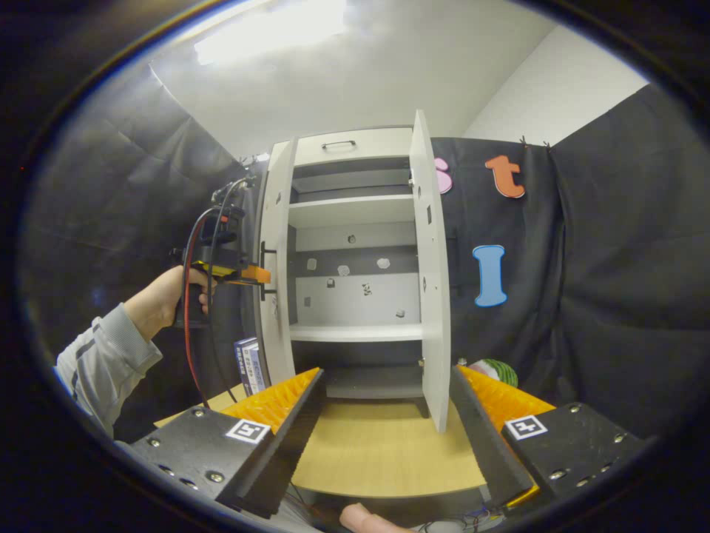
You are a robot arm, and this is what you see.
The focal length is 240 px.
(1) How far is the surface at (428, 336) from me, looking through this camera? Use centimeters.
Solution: Looks like 50.5cm.
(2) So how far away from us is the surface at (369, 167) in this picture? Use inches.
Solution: It's 29.5in away.
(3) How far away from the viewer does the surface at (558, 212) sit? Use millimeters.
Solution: Depth: 786mm.
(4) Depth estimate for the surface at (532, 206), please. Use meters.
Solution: Its depth is about 0.850m.
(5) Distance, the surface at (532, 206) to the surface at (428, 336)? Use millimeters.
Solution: I get 905mm.
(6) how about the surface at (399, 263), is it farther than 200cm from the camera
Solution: No.
